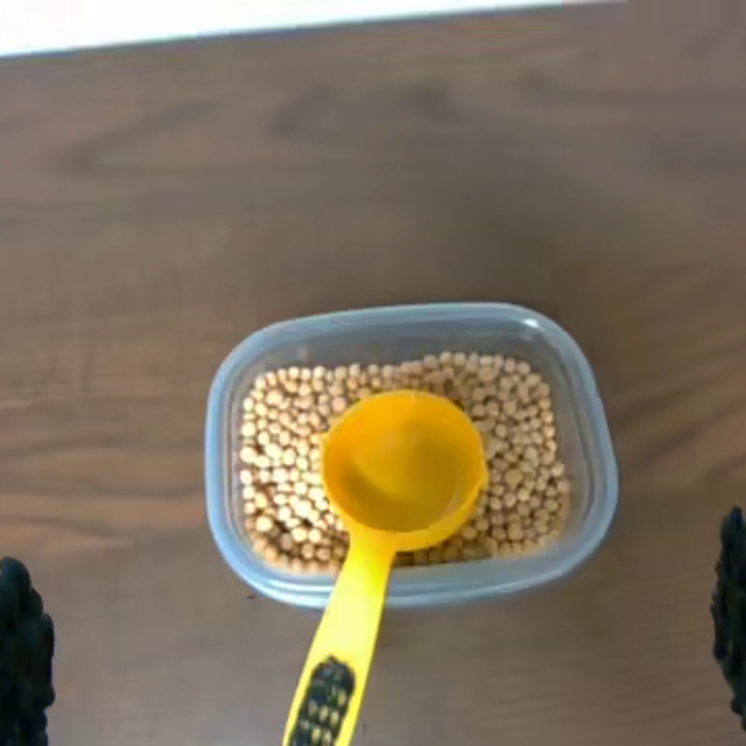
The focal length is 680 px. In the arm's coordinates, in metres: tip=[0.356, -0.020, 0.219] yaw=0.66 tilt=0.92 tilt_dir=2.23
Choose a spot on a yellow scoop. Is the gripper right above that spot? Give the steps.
Yellow scoop: pixel (400, 475)
Where the gripper would land: (360, 681)
Gap right in the picture ≈ 0.017 m
Gap up in the picture ≈ 0.077 m
Picture right, in the arm's axes = (cos(yaw), sin(yaw)) = (cos(0.66), sin(0.66)) = (0.790, 0.613)
Picture up, in the arm's axes = (-sin(yaw), cos(yaw)) = (-0.613, 0.790)
Move = gap right × picture right + gap up × picture up = 0.017 × (0.790, 0.613) + 0.077 × (-0.613, 0.790) = (-0.034, 0.071) m
New position = tip + move = (0.356, -0.020) + (-0.034, 0.071) = (0.322, 0.051) m
Length of the move = √((-0.034)² + 0.071²) = 0.079 m
Lined up (within 0.02 m)? 0.079 ≥ 0.02, so no
